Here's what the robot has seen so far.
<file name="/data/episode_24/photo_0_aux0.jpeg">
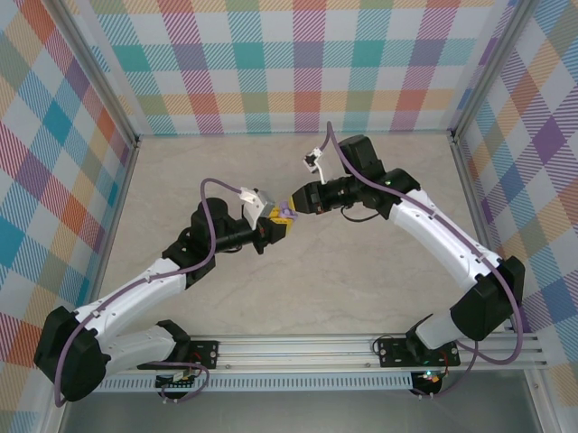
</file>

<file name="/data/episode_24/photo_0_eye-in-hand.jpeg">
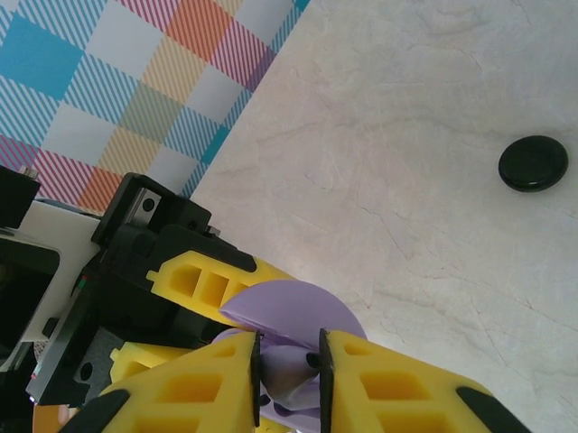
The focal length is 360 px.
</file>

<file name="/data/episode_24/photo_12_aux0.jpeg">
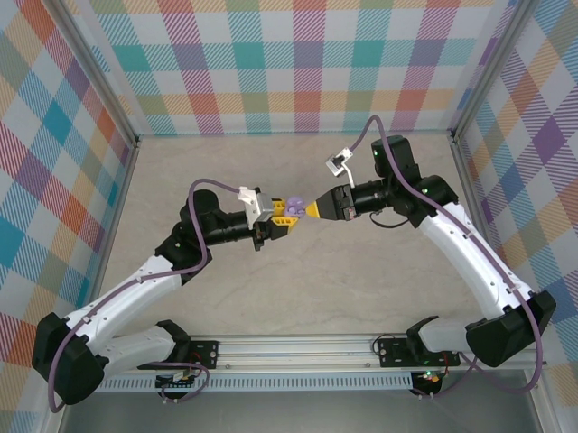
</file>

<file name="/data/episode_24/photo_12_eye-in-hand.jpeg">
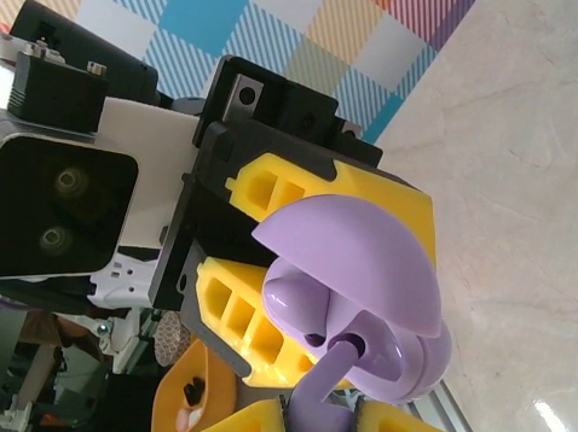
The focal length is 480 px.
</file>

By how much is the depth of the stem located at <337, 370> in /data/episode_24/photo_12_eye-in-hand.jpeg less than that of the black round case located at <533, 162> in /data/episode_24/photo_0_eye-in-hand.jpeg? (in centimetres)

19.8 cm

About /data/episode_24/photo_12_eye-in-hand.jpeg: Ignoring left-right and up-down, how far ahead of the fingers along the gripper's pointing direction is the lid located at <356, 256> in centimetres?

1.2 cm

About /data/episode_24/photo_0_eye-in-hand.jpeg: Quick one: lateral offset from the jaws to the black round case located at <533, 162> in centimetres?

20.6 cm to the right

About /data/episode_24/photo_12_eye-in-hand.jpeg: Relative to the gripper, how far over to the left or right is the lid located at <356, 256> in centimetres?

0.6 cm to the right

